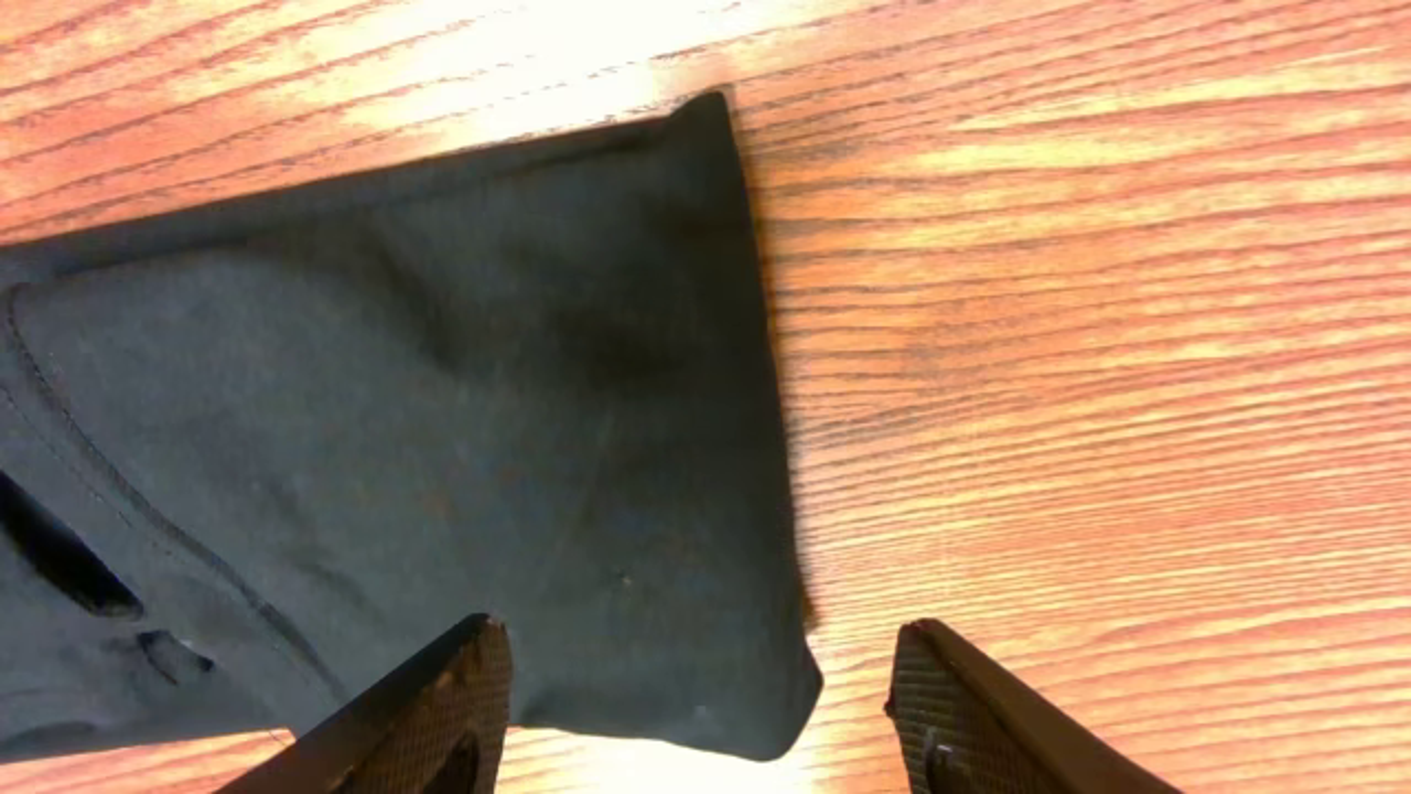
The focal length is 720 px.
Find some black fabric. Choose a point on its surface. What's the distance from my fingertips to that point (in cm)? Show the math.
Where the fingertips would meet: pixel (697, 656), depth ≈ 9.5 cm
Black fabric: pixel (389, 393), depth ≈ 18.9 cm
Ahead = object depth - fingertip depth = 18.9 - 9.5 = 9.4 cm
Right of the fingertips ≈ -8.2 cm
Down from the fingertips ≈ -3.5 cm
Distance = √(ahead² + right² + down²) = √(9.4² + (-8.2)² + (-3.5)²) = 13.0 cm
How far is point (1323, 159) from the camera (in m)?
0.170
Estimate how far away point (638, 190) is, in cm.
17.1
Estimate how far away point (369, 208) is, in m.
0.179
